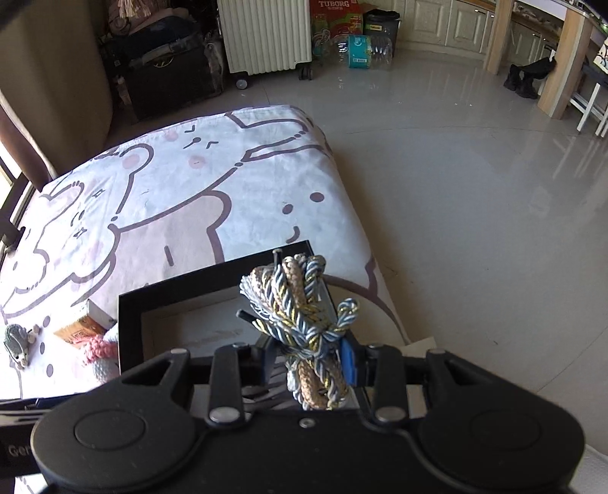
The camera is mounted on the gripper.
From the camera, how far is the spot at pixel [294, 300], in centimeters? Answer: Looks like 13.2 centimeters.
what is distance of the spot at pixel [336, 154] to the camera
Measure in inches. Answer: 28.0 inches, roughly.
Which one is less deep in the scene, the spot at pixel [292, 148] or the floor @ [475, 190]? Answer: Pretty sure it's the spot at pixel [292, 148].
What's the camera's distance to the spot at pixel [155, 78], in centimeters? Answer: I'd estimate 79.6 centimeters.
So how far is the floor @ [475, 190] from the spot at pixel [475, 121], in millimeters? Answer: Roughly 455 millimeters.
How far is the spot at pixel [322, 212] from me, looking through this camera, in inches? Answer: That's 14.6 inches.
